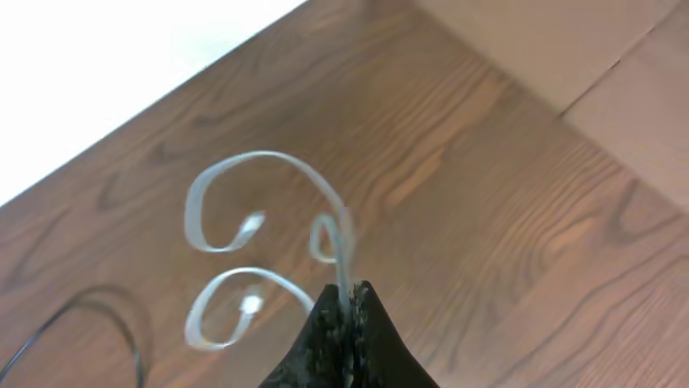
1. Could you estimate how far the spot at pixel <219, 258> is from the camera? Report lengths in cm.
about 43.9 cm
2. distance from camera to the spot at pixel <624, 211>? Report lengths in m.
about 0.441 m
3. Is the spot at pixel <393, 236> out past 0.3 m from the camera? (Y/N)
Y
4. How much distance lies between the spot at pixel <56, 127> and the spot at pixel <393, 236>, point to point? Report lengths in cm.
about 44.6 cm
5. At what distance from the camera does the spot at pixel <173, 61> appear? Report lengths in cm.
about 48.9 cm
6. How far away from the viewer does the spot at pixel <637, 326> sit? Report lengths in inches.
about 15.6 in
